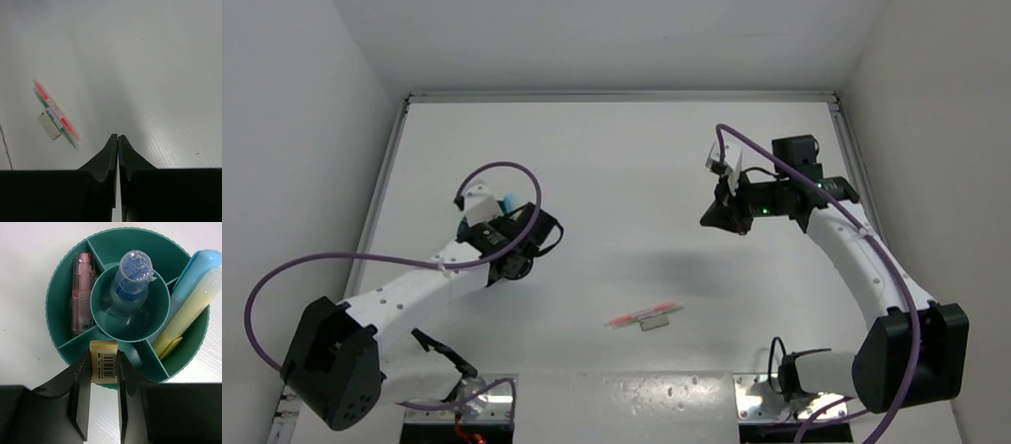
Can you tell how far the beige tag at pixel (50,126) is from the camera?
It's 34.6 centimetres away.

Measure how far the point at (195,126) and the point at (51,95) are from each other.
They're about 27.1 centimetres apart.

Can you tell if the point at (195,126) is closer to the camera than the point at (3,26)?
yes

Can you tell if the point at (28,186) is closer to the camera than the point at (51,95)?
yes

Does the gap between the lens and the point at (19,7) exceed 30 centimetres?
yes

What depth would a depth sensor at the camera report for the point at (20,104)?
Estimated at 36.4 centimetres.

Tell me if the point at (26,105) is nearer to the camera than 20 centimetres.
no

